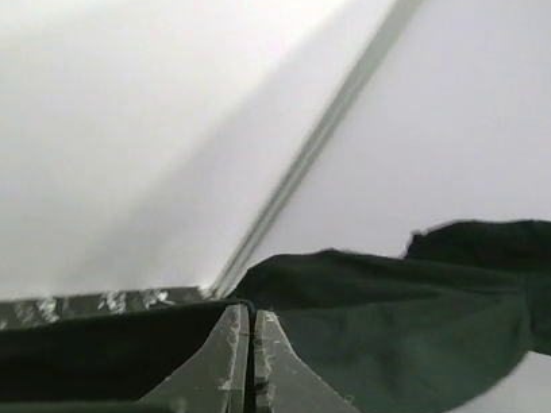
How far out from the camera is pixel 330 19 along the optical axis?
918 mm

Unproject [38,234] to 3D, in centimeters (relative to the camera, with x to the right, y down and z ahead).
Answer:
(-37.7, 4.4, 82.3)

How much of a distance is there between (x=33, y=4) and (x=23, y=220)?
0.328m

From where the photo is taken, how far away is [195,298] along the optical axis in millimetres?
1165

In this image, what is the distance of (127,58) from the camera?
0.724 m

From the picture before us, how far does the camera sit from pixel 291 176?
1127mm

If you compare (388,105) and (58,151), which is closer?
(58,151)

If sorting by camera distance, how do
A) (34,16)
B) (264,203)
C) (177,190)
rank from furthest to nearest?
(264,203) → (177,190) → (34,16)

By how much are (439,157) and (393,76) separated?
18.2 centimetres

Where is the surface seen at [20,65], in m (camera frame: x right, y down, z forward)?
(-0.307, -0.170, 0.638)

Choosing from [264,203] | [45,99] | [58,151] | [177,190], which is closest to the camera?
[45,99]

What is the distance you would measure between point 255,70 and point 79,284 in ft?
1.643

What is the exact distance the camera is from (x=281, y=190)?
114.2cm

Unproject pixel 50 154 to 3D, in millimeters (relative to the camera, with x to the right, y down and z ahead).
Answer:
(-319, -73, 743)

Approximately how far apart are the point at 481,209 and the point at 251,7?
500mm

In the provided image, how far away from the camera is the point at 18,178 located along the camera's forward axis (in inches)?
28.89

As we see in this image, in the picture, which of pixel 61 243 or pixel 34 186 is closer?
pixel 34 186

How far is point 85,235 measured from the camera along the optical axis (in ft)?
2.919

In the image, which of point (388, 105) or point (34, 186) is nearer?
point (34, 186)

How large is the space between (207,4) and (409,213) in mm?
508

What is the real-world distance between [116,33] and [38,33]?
0.100 metres

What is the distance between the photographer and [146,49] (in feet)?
2.407

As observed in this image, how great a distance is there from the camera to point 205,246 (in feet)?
3.723
